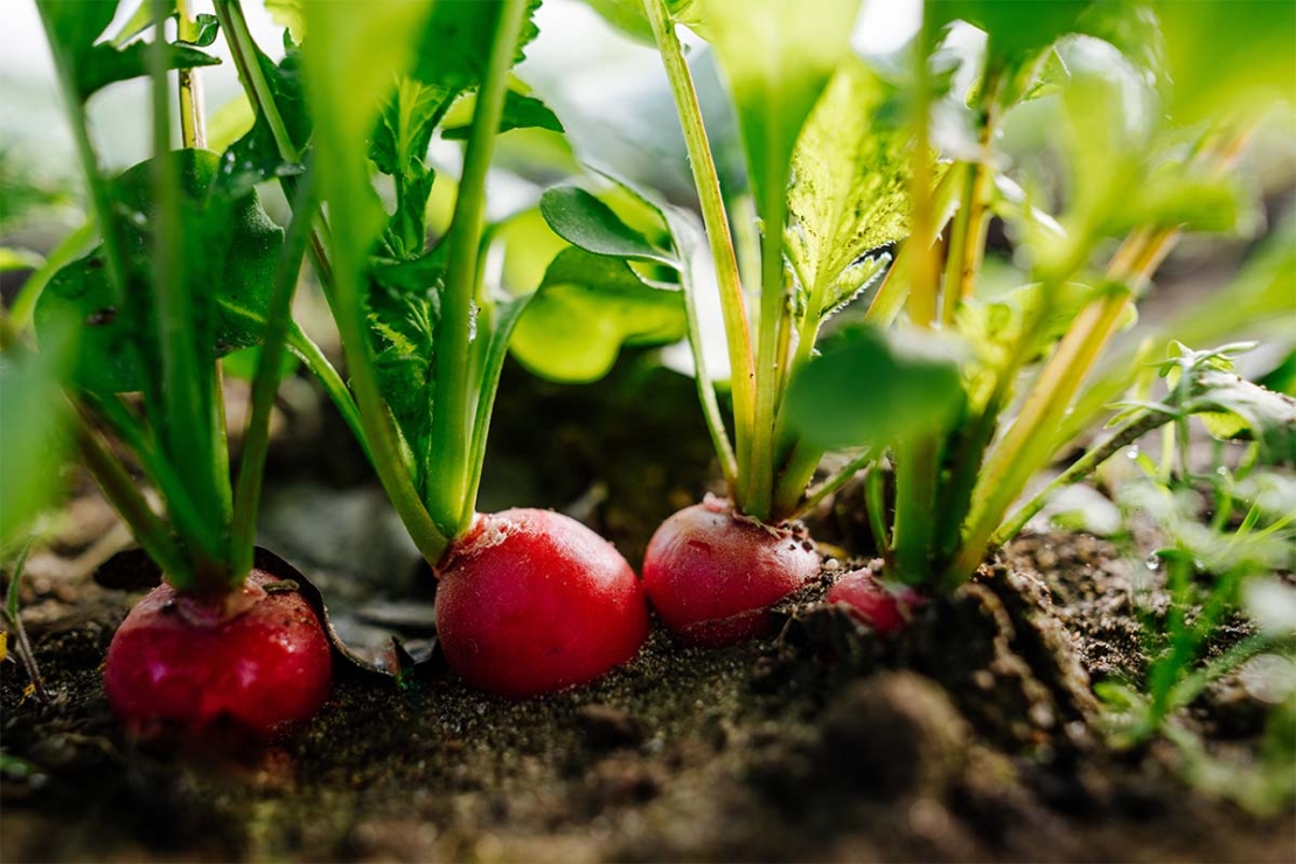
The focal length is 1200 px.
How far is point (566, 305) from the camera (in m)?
0.222
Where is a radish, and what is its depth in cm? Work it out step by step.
Position in the image: (218, 661)
Opposite edges: (104, 674), (329, 650)
Apparent size = √((329 − 104)² + (674 − 650)²) = 226 px
Physical size ≈ 3.1 cm
Depth = focal length × physical size / apparent size = 1200 × 3.1 / 226 = 16.5 cm
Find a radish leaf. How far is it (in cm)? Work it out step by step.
Position in the image: (214, 274)
Opposite edges: (77, 350), (263, 210)
Apparent size = √((263 − 77)² + (350 − 210)²) = 233 px
Physical size ≈ 3.4 cm
Depth = focal length × physical size / apparent size = 1200 × 3.4 / 233 = 17.5 cm
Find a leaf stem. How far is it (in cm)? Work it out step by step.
Position in the image: (269, 381)
Opposite edges: (234, 576), (307, 172)
Apparent size = √((307 − 234)² + (576 − 172)²) = 411 px
Physical size ≈ 5.5 cm
Depth = focal length × physical size / apparent size = 1200 × 5.5 / 411 = 16.1 cm
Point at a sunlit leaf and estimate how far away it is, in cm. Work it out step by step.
Position in the image: (847, 181)
Opposite edges: (826, 306), (864, 68)
Apparent size = √((864 − 826)² + (306 − 68)²) = 241 px
Physical size ≈ 3.4 cm
Depth = focal length × physical size / apparent size = 1200 × 3.4 / 241 = 16.9 cm
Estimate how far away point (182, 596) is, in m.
0.166
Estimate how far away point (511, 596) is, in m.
0.177
